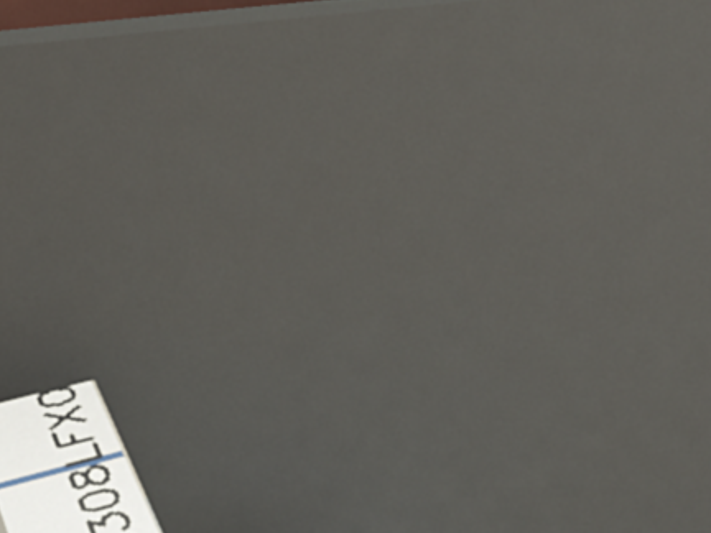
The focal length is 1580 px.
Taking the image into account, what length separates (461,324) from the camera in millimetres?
315

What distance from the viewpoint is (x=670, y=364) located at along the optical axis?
13.22 inches

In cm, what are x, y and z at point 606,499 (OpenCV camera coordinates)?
(5.7, 5.3, 35.7)

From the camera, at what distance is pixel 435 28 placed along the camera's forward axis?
273 mm

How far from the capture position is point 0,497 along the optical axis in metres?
0.26

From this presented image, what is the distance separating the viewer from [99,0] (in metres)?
0.41

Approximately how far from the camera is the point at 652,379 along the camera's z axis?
0.34 m

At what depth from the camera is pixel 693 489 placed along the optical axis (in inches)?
14.26

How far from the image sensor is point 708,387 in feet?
1.12

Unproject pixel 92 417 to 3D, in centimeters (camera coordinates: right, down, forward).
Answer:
(-4.6, 2.6, 27.5)

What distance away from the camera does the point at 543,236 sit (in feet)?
1.00

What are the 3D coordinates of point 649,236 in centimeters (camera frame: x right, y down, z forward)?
(5.8, -0.6, 31.3)
